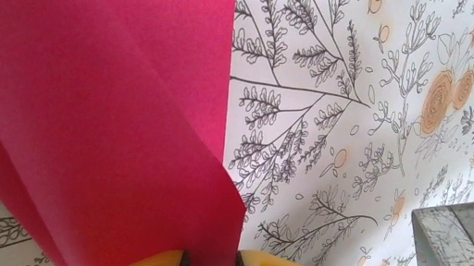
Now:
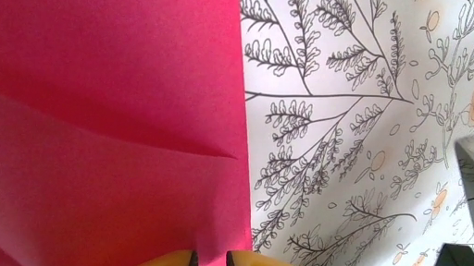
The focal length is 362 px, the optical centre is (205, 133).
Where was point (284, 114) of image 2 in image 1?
[256, 100]
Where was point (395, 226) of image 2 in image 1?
[358, 228]
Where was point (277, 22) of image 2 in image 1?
[250, 15]
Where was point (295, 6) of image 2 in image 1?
[266, 3]
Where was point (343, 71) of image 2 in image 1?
[307, 67]
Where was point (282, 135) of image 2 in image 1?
[254, 119]
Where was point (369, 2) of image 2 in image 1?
[329, 9]
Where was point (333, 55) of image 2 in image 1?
[298, 52]
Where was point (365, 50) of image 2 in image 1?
[326, 51]
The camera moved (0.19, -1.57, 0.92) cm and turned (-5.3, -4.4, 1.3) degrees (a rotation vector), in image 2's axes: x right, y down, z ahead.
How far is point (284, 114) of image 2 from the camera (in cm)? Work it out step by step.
In image 1: (256, 100)
Lens distortion: small
Corrected for the turn = (256, 100) rotated by (5.3, 4.4, -1.3) degrees = (284, 64)
Shift in y = 64 - 114 = -50 px
Pixels from centre = 64 - 133 = -69 px
Depth = (focal length * move down - pixels from centre * move ahead) / shift = (362 * (-1.57) - (-69) * 0.92) / (-50) = (-568.34 - (-63.48)) / (-50) = -504.86 / (-50) = 10.1 cm
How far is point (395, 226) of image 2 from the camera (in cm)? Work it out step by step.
In image 1: (358, 228)
Lens distortion: small
Corrected for the turn = (358, 228) rotated by (5.3, 4.4, -1.3) degrees = (390, 192)
Shift in y = 192 - 226 = -34 px
Pixels from centre = 192 - 133 = 59 px
Depth = (focal length * move down - pixels from centre * move ahead) / shift = (362 * (-1.57) - 59 * 0.92) / (-34) = (-568.34 - 54.28) / (-34) = -622.62 / (-34) = 18.3 cm
